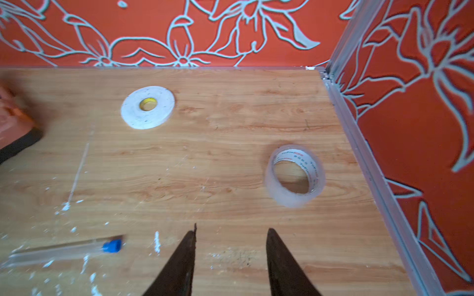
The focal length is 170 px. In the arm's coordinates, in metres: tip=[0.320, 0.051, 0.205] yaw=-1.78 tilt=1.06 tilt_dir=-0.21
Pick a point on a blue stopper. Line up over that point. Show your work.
Blue stopper: pixel (111, 247)
Going straight down, the gripper lands at: (231, 255)
Gap right in the image ≈ -0.178 m
Gap up in the image ≈ 0.007 m
Image right, in the arm's axes = (cos(yaw), sin(yaw)) = (cos(-1.78), sin(-1.78)) = (-0.208, -0.978)
Image up, in the arm's axes = (-sin(yaw), cos(yaw)) = (0.978, -0.208)
Move = gap right × image right + gap up × image up = -0.178 × (-0.208, -0.978) + 0.007 × (0.978, -0.208) = (0.044, 0.173) m
New position = tip + move = (0.320, 0.051) + (0.044, 0.173) = (0.364, 0.224) m
Distance to move = √(0.044² + 0.173²) = 0.179 m
Lined up to begin with (within 0.02 m)? 0.179 ≥ 0.02, so no
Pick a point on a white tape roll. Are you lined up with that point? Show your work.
White tape roll: pixel (293, 153)
Going straight down, the gripper lands at: (231, 255)
Gap right in the image ≈ 0.116 m
Gap up in the image ≈ 0.153 m
Image right, in the arm's axes = (cos(yaw), sin(yaw)) = (cos(-1.78), sin(-1.78)) = (-0.208, -0.978)
Image up, in the arm's axes = (-sin(yaw), cos(yaw)) = (0.978, -0.208)
Move = gap right × image right + gap up × image up = 0.116 × (-0.208, -0.978) + 0.153 × (0.978, -0.208) = (0.126, -0.145) m
New position = tip + move = (0.320, 0.051) + (0.126, -0.145) = (0.446, -0.094) m
Distance to move = √(0.126² + (-0.145)²) = 0.192 m
Lined up (within 0.02 m)? 0.192 ≥ 0.02, so no
